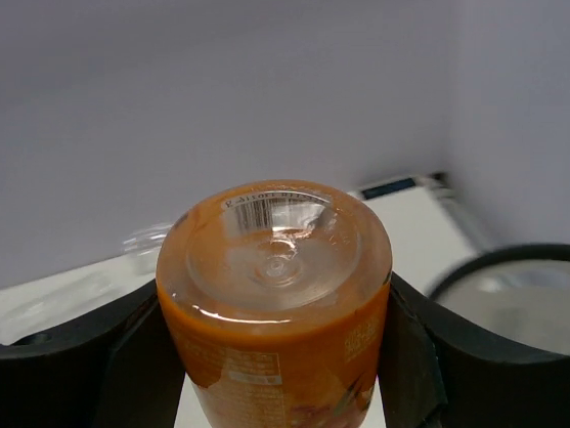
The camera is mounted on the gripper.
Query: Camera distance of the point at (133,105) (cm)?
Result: 57.1 cm
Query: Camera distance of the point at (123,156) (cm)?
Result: 61.7 cm
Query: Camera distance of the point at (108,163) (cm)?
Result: 62.0 cm
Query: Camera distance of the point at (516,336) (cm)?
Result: 30.1 cm
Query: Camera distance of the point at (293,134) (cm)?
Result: 64.2 cm
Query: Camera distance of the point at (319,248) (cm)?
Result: 10.9 cm
